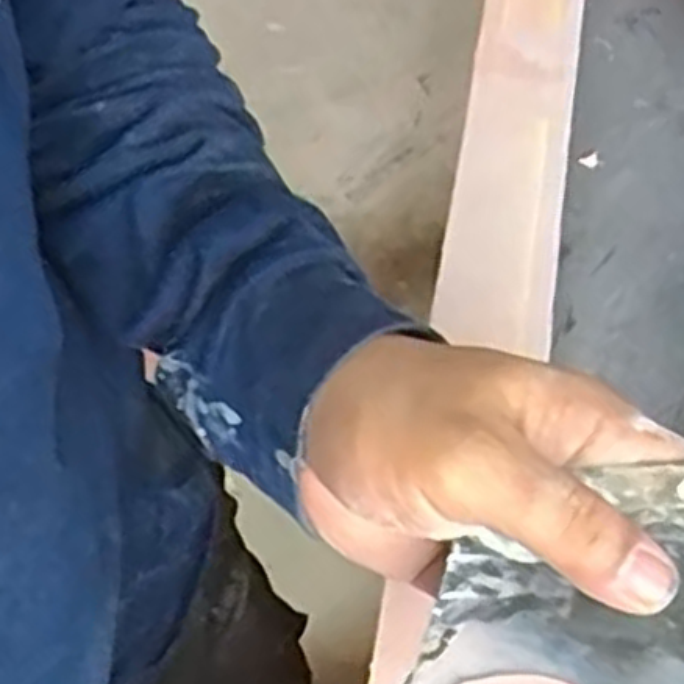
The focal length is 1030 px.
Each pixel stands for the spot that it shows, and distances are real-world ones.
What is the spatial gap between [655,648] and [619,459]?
0.171ft

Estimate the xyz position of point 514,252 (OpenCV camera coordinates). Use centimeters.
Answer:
(7.7, -4.0, 44.9)

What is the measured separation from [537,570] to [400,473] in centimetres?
4.9

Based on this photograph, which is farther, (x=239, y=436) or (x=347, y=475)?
(x=239, y=436)

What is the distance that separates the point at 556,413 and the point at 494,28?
0.944 ft

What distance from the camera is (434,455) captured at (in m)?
0.262

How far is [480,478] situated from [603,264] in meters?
0.361

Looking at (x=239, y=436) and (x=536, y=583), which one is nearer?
(x=536, y=583)

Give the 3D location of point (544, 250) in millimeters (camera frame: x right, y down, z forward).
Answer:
(90, -40, 448)

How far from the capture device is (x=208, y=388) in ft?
1.091

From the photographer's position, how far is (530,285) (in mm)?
443

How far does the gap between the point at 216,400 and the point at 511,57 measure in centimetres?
26.0

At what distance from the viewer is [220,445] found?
33.8 centimetres

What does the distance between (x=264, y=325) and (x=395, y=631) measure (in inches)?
5.01

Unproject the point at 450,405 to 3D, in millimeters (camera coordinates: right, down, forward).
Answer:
(29, 17, 270)

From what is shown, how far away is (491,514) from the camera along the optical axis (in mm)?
260

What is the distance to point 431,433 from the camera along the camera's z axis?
10.45 inches

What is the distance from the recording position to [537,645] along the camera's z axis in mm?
267

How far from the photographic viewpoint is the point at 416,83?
8.142 ft

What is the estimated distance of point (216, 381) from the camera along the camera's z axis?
0.330 metres
